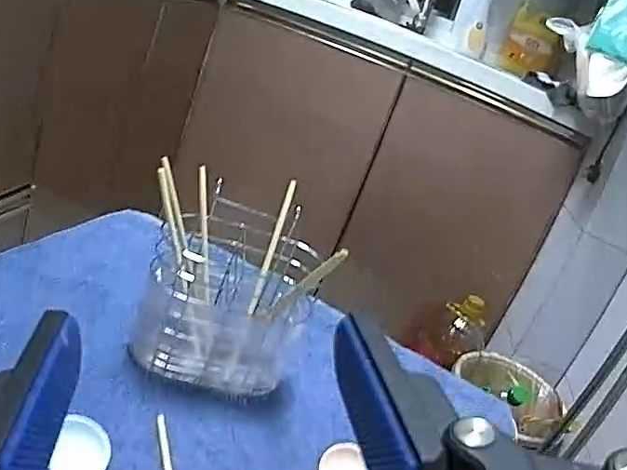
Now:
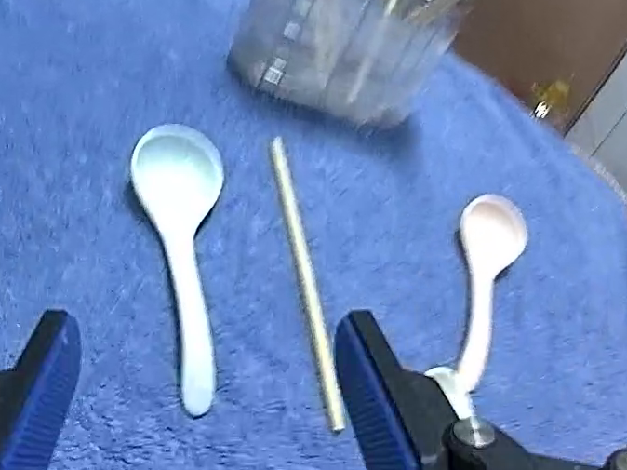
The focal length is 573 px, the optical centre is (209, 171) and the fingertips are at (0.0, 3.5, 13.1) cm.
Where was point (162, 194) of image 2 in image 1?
[64, 464]
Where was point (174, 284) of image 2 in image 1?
out of view
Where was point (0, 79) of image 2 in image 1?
out of view
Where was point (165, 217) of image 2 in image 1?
out of view
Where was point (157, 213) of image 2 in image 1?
out of view
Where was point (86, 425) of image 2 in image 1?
out of view
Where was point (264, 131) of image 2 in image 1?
[152, 410]
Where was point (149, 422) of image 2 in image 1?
out of view
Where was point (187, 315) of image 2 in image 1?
out of view
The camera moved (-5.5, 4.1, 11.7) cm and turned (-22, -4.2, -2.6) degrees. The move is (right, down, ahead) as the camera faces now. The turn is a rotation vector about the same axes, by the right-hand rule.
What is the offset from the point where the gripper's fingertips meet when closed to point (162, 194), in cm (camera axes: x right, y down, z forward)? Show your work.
In image 1: (64, 464)
Lens distortion: too large to triangulate
Depth ≈ 29.4 cm
Right of the camera = (x - centre x) · depth / focal length = (162 - 209) · 29.4 / 573 = -2.4 cm
Down from the camera = (y - centre y) · depth / focal length = (194 - 171) · 29.4 / 573 = 1.2 cm
From the fingertips = (right, down, depth) - fingertips = (-2.4, 1.2, 29.4) - (0.0, 3.5, 13.1) = (-2.4, -2.3, 16.3) cm
Is that point where the fingertips would close? no
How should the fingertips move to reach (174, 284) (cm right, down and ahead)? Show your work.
In image 1: out of view, so can't triangulate
Depth ≈ 26.5 cm
Right of the camera = (x - centre x) · depth / focal length = (174 - 209) · 26.5 / 573 = -1.6 cm
Down from the camera = (y - centre y) · depth / focal length = (284 - 171) · 26.5 / 573 = 5.2 cm
From the fingertips = (right, down, depth) - fingertips = (-1.6, 5.2, 26.5) - (0.0, 3.5, 13.1) = (-1.6, 1.7, 13.4) cm
Is that point where the fingertips would close? no
